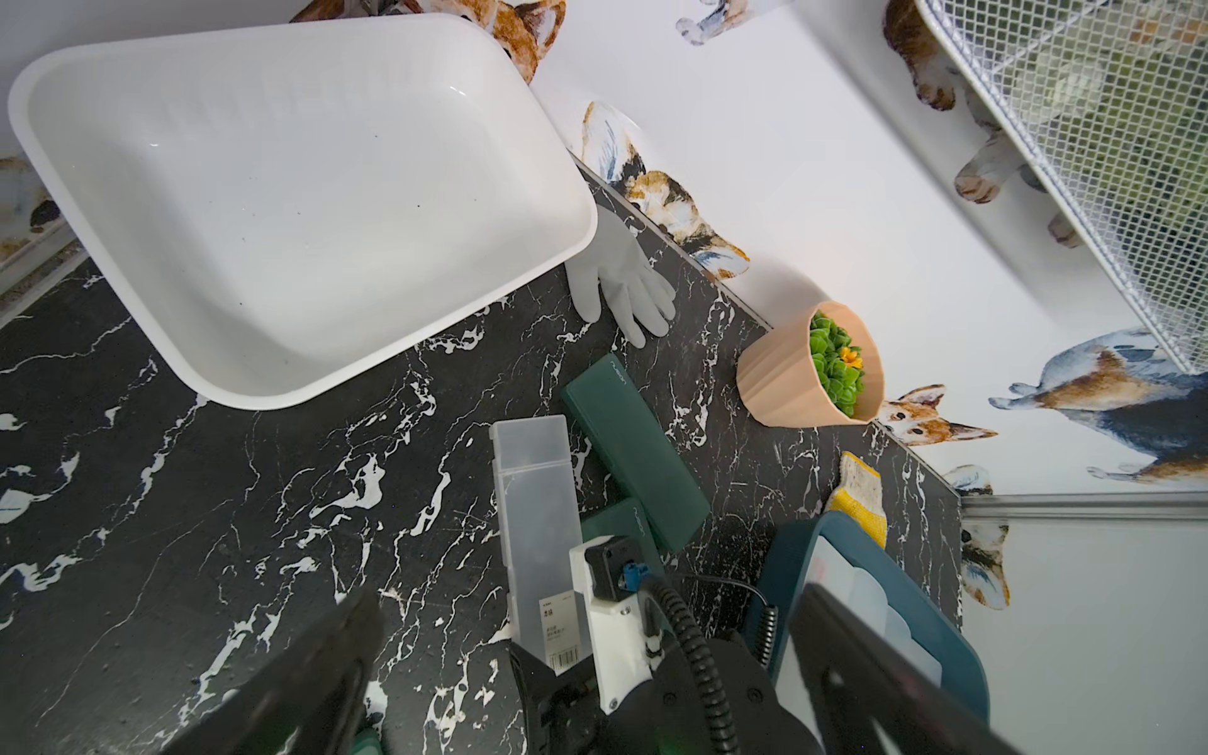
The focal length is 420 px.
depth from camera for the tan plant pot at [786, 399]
48 centimeters
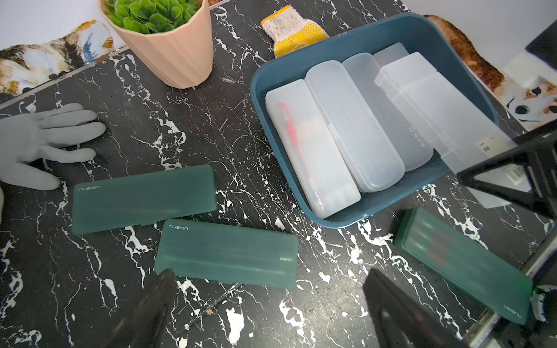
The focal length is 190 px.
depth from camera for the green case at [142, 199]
28 centimeters
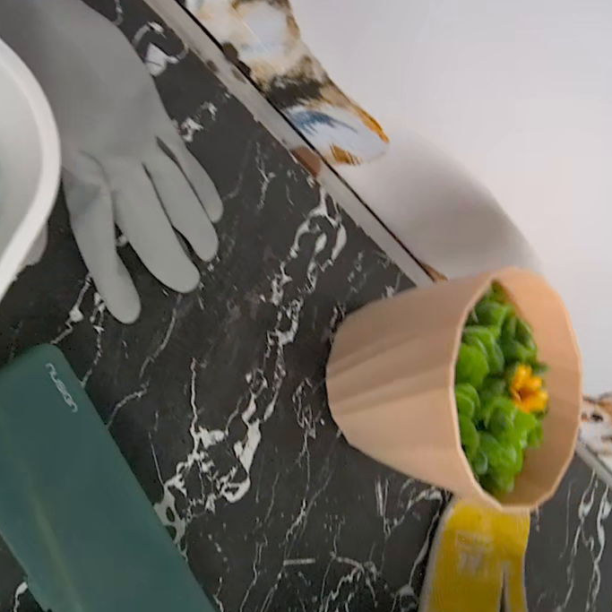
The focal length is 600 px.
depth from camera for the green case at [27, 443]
29 centimeters
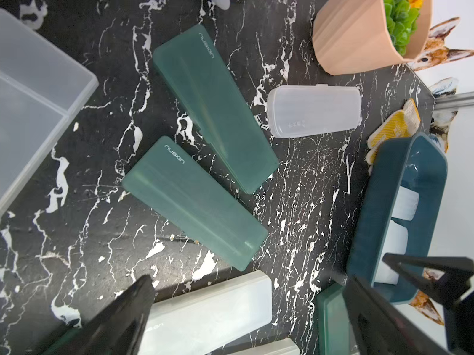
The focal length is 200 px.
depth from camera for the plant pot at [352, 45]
28 centimeters
